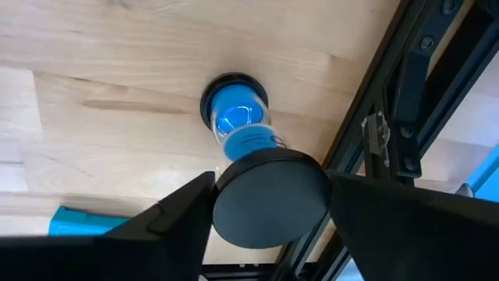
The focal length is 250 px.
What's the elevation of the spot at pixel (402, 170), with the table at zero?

6.6 centimeters.

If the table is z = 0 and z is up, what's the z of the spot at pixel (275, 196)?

9.8 centimeters.

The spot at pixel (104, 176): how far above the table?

0.0 centimeters.

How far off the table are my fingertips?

8.2 centimeters.

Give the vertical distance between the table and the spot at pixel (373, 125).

3.2 centimeters.

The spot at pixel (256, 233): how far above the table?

10.0 centimeters.

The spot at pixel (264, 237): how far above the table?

10.0 centimeters.

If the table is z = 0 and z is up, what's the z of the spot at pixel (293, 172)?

9.7 centimeters.

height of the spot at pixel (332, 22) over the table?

0.0 centimeters.

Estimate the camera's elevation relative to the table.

16.2 centimeters.

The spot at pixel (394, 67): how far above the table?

2.3 centimeters.

